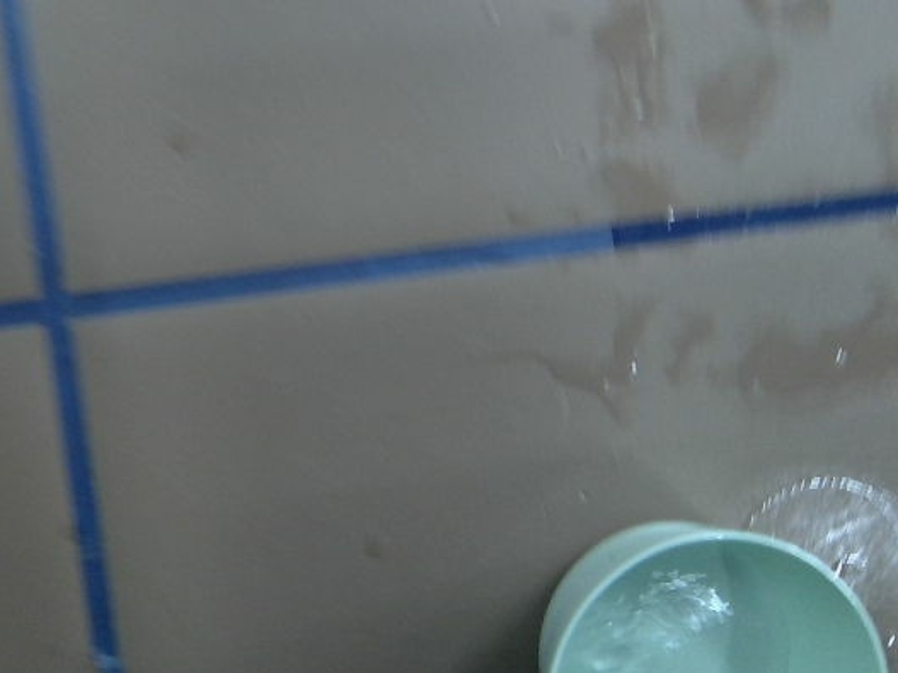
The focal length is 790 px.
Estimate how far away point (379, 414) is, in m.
0.300
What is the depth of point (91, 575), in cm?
29.5
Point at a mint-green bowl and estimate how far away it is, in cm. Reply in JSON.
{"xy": [668, 600], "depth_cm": 30.3}
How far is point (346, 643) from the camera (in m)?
0.300
